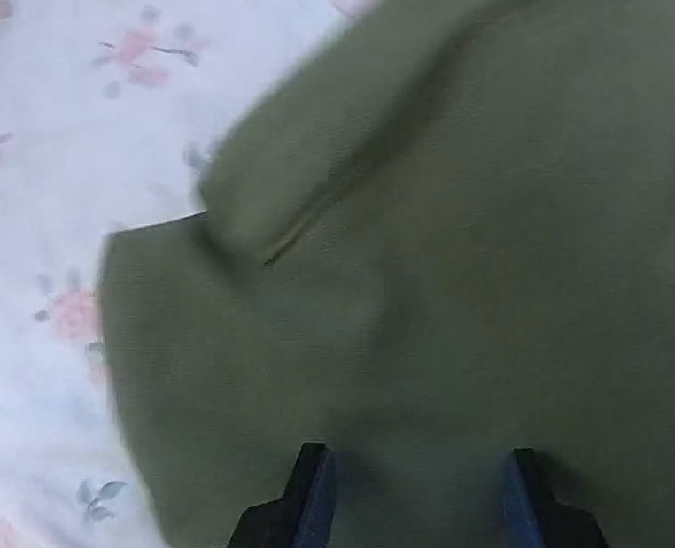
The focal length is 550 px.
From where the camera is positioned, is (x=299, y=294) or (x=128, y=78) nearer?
(x=299, y=294)

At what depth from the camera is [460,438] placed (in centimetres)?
12.3

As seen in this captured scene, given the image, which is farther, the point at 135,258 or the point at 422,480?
the point at 135,258

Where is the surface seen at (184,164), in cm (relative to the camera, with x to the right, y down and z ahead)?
(-5.5, -3.9, 18.6)

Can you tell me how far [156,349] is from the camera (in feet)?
0.496

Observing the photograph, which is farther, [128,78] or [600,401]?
[128,78]

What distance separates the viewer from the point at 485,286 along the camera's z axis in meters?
0.130

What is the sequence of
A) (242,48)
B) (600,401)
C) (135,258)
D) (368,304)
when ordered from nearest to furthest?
(600,401) → (368,304) → (135,258) → (242,48)

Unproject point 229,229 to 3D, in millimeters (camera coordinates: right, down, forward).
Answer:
(-30, -13, 151)

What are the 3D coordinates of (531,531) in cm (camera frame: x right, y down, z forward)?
(3.3, 4.5, 8.3)

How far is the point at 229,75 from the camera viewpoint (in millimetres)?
192

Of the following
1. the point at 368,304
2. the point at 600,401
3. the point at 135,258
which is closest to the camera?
the point at 600,401

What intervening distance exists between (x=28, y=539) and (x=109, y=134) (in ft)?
0.505

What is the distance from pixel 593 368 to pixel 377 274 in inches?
2.30

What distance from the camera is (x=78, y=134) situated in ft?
0.647

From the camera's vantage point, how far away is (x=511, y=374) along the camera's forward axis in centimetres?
12.4

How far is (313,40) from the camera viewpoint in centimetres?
19.1

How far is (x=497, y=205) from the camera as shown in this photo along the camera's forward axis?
0.132m

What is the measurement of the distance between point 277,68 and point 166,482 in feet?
0.473

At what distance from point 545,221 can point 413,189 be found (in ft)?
0.114

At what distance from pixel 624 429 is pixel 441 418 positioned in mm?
45

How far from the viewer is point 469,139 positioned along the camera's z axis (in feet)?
0.449

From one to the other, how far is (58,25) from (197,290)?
168mm
